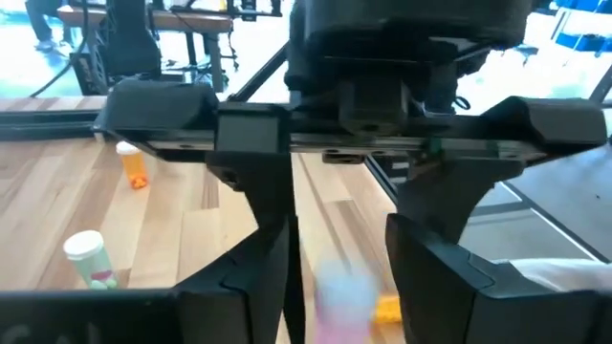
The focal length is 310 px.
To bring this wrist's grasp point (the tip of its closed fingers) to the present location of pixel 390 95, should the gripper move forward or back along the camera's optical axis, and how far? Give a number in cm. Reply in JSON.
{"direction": "back", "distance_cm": 1.9}

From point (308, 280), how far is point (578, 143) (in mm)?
261

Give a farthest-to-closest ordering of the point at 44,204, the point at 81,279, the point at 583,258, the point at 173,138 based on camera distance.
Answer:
the point at 583,258 → the point at 44,204 → the point at 81,279 → the point at 173,138

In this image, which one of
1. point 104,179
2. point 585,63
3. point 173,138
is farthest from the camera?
point 585,63

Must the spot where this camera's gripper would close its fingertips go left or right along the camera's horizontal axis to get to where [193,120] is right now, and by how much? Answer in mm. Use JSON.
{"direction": "left", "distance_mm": 45}

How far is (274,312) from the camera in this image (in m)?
0.081

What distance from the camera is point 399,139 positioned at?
0.110m

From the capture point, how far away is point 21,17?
3.237m

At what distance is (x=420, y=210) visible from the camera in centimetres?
13.1

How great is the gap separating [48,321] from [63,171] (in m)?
0.510

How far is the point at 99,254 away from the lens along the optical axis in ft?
0.862

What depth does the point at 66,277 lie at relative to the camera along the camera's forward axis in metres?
0.297

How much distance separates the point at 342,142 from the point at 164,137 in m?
0.059

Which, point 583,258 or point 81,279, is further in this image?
point 583,258

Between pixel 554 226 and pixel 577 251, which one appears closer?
pixel 577 251

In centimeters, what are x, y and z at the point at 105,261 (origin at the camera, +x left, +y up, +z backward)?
(18.2, -7.7, -27.4)

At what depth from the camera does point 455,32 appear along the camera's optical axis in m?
0.069

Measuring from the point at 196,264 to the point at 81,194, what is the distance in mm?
204

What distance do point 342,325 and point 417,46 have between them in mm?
265

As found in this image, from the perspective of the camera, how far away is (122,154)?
15.28 inches

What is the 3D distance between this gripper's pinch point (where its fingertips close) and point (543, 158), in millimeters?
83

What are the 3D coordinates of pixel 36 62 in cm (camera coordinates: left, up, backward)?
(274.9, 113.5, -309.3)

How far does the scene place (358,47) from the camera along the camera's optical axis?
0.079 m

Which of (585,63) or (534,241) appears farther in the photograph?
(585,63)

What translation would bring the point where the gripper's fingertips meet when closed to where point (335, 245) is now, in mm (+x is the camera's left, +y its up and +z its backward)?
(-20, -63, -251)

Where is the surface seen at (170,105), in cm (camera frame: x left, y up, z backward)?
(4.2, 2.1, -9.3)

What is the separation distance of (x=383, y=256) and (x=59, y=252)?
348 mm
